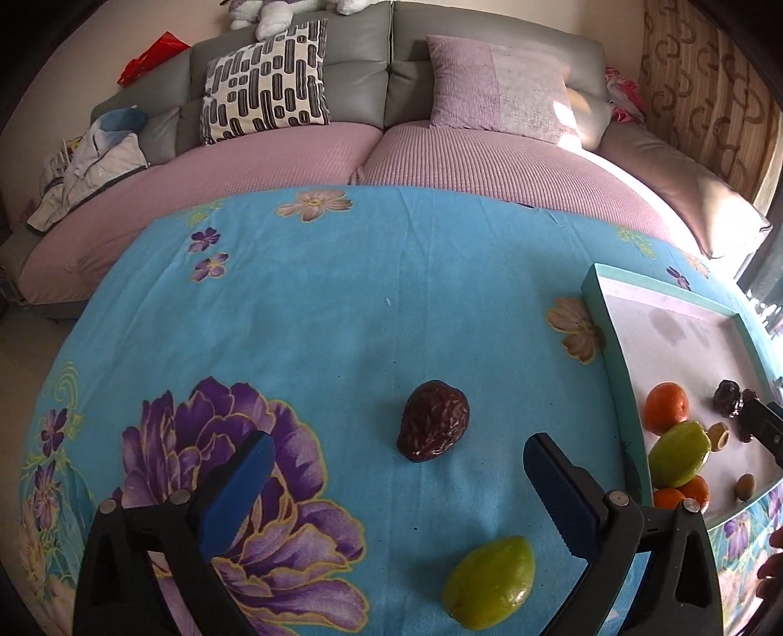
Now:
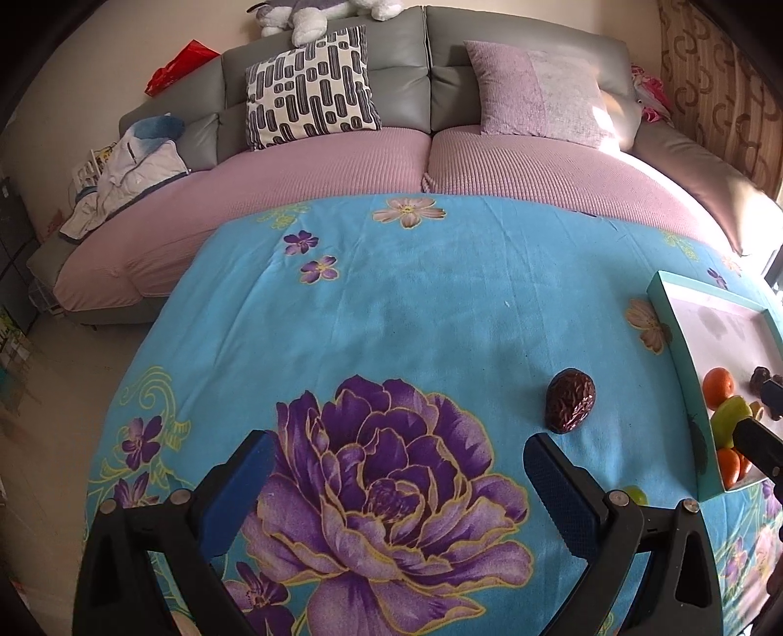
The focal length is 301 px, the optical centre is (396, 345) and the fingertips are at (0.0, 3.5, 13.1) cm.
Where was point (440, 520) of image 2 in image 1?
[262, 540]
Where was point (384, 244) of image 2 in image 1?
[276, 239]
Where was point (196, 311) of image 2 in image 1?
[108, 308]
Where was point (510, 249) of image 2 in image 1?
[410, 241]
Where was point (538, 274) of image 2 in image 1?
[436, 268]
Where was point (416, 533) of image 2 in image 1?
[239, 549]
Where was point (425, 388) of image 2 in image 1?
[269, 395]
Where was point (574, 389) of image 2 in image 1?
[429, 408]
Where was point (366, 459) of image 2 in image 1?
[201, 464]
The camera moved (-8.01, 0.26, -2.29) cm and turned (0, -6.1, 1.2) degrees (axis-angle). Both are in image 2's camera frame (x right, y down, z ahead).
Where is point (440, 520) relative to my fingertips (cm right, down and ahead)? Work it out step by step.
Same point in image 1: (262, 540)
Lens distortion: too large to triangulate
Depth by eye: about 15.1 cm
Right of the camera: about 2.5 cm
Down from the camera: about 10.1 cm
From the fingertips = (right, down, depth) - fingertips = (2.5, 10.1, 15.1) - (0.0, 3.5, 13.1) = (2.5, 6.6, 2.0) cm
Between the fingers? no
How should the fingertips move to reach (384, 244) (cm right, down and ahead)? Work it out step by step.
Same point in image 1: (276, 239)
Lens distortion: too large to triangulate
Depth by eye: about 30.9 cm
Right of the camera: about -1.3 cm
Down from the camera: about -10.8 cm
From the fingertips = (right, down, depth) - fingertips = (-1.3, -10.8, 30.9) - (0.0, 3.5, 13.1) = (-1.3, -14.3, 17.8) cm
Between the fingers? no
